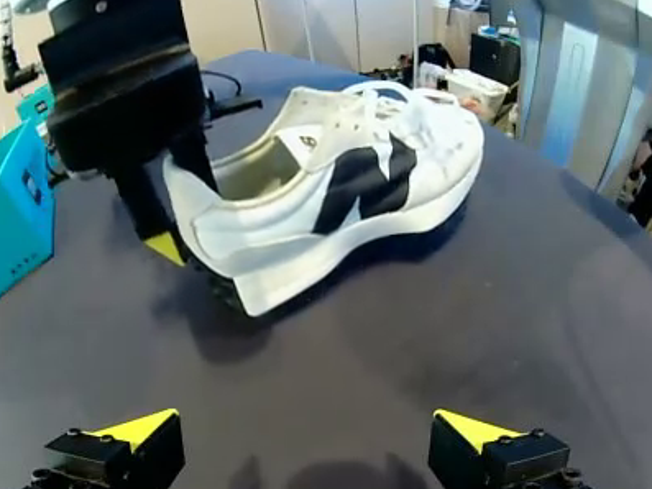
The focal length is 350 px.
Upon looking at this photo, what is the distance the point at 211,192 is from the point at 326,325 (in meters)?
0.134

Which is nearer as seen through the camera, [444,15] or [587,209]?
[587,209]

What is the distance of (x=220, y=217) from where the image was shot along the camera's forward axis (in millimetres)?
207

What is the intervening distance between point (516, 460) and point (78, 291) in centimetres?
40.9

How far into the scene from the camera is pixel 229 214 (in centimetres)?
20.8

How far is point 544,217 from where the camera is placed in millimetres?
338

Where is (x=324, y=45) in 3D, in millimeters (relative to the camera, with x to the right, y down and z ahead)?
(6, -1475, 2258)

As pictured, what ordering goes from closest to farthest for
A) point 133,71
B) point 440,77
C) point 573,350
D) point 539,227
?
point 133,71, point 573,350, point 539,227, point 440,77

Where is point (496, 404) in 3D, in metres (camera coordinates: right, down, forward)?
(0.124, 0.110, 0.207)

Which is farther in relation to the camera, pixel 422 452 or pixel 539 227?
pixel 539 227

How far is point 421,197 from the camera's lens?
0.264 meters

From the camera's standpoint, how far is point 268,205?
0.701 feet

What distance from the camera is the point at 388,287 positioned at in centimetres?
28.7

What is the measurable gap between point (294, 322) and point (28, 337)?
31.0 centimetres

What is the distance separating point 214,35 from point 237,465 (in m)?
2.273

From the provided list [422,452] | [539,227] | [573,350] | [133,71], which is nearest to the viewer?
[133,71]

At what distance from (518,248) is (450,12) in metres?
3.000

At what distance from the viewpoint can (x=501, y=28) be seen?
2150 millimetres

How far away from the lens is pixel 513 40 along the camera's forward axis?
77.94 inches

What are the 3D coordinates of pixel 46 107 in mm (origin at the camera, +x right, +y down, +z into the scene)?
(-1279, -699, 1145)

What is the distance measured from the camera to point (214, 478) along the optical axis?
184 mm

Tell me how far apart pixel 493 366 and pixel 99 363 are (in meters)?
0.331
